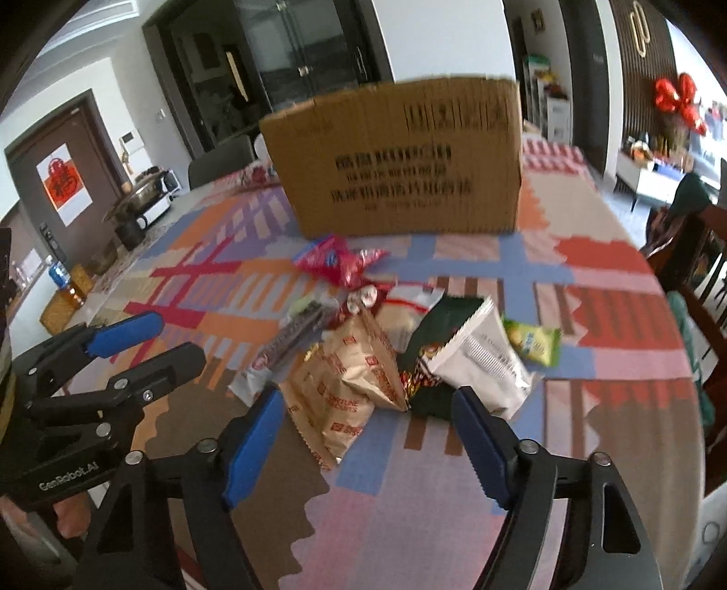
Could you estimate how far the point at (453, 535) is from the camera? ~4.1 inches
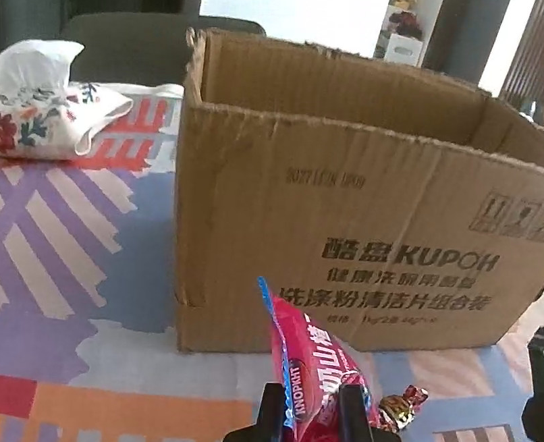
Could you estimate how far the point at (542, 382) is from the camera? ~4.6 inches
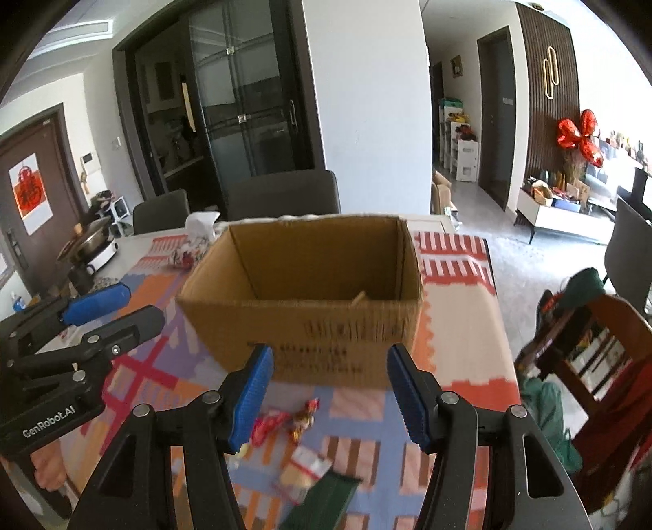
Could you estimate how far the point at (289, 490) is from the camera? ~7.1 inches
